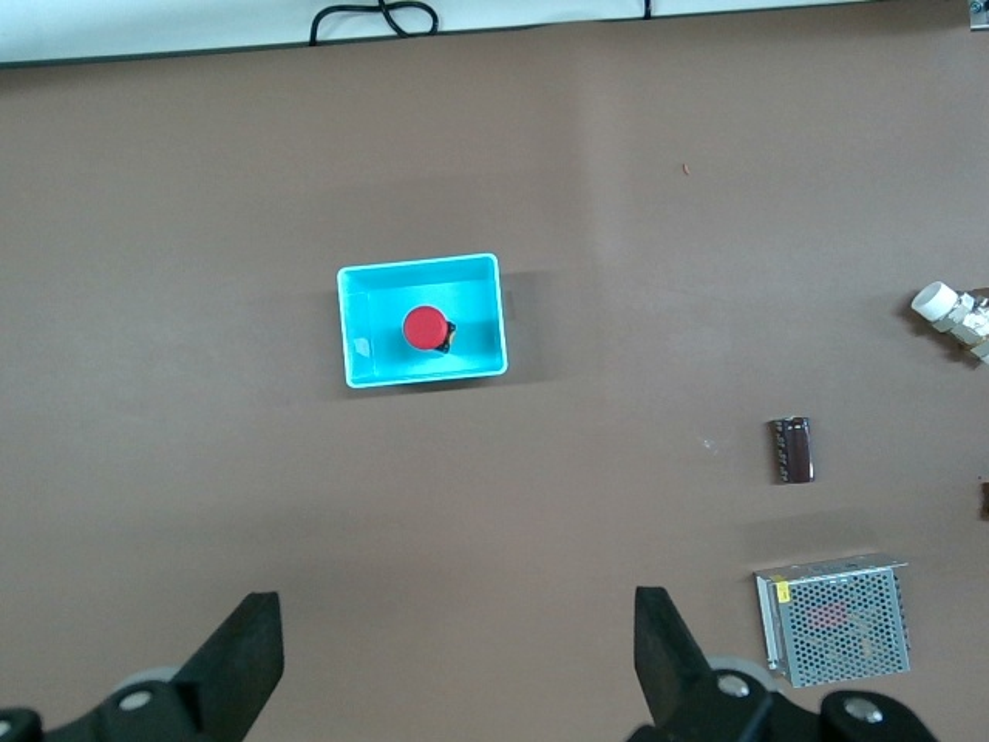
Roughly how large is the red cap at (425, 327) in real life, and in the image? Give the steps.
Physical span ≈ 3.8 cm
Endpoints: (425, 306), (425, 350)
Span in the image = 350 - 306 = 44 px
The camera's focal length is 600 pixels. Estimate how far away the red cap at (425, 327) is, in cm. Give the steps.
Distance = focal length · physical span / span in the image = 600 · 3.8 / 44 = 51.8 cm
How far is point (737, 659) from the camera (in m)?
0.58
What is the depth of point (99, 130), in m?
0.62
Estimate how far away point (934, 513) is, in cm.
58.4
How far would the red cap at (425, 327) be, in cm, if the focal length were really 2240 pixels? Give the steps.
Distance = focal length · physical span / span in the image = 2240 · 3.8 / 44 = 193.5 cm
